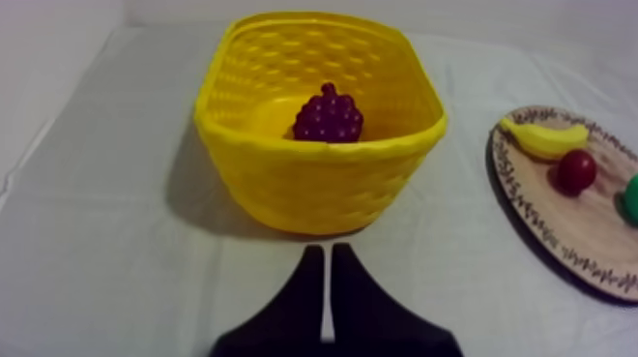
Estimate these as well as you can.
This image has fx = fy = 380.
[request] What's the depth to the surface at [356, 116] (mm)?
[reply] 371 mm.
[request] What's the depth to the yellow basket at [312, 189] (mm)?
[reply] 261 mm.
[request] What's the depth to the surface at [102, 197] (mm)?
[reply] 337 mm.
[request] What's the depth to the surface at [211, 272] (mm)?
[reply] 294 mm.
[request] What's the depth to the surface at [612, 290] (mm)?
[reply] 280 mm.
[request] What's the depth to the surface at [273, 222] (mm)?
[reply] 309 mm.
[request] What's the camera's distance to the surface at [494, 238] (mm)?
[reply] 338 mm.
